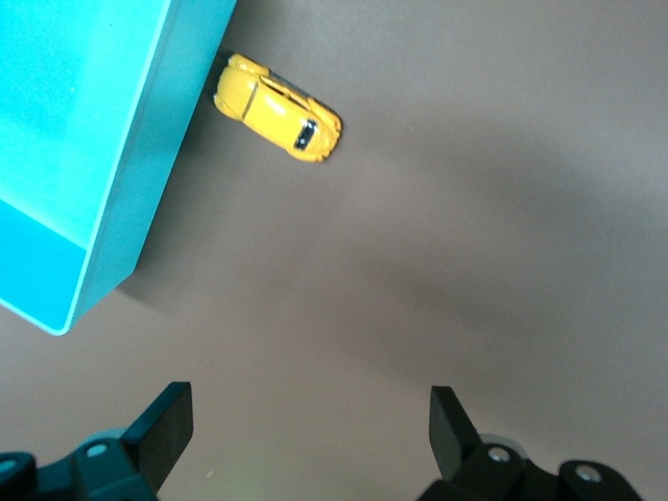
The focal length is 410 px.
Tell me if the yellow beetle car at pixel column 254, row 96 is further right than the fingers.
no
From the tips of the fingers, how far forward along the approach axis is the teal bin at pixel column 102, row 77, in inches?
around 8.4 inches
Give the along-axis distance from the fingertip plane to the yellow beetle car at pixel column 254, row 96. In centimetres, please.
around 16.1 centimetres
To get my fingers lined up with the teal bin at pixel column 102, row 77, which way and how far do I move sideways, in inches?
7.9 inches to the left
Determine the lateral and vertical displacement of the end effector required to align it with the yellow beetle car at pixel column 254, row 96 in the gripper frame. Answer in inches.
2.1 inches to the left, 6.7 inches up
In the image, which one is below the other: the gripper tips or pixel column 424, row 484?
pixel column 424, row 484
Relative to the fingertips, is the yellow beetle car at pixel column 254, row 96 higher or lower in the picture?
higher
